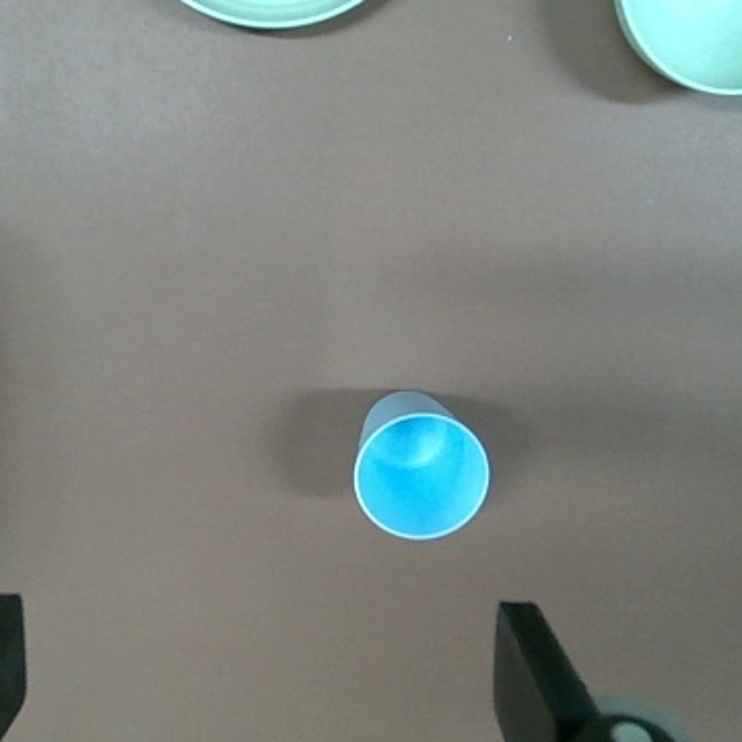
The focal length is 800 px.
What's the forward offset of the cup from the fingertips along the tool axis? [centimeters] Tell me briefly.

Close to 37.7cm.

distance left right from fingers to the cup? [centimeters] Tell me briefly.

Looks like 8.4cm right.

